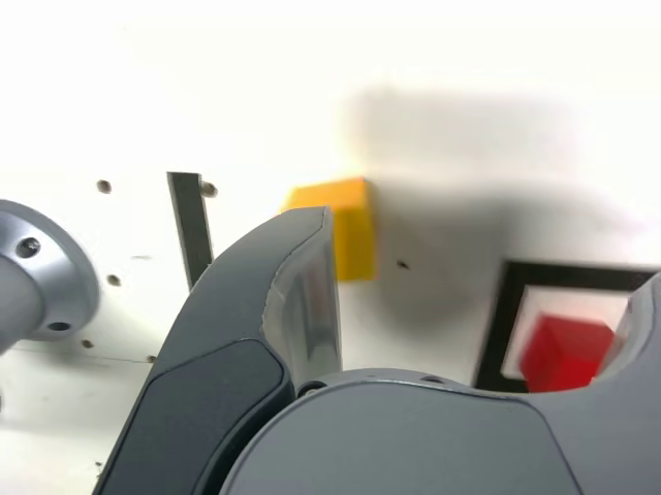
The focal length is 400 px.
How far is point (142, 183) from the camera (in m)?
0.230
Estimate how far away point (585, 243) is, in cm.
21.7
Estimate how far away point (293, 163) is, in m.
0.215
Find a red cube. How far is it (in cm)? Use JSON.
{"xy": [565, 351], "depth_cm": 21.4}
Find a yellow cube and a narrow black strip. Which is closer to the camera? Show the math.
Yellow cube: at (347, 200), depth ≈ 18.9 cm
Narrow black strip: at (184, 185), depth ≈ 22.8 cm
Depths: 18.9 < 22.8
Closer to the camera: yellow cube
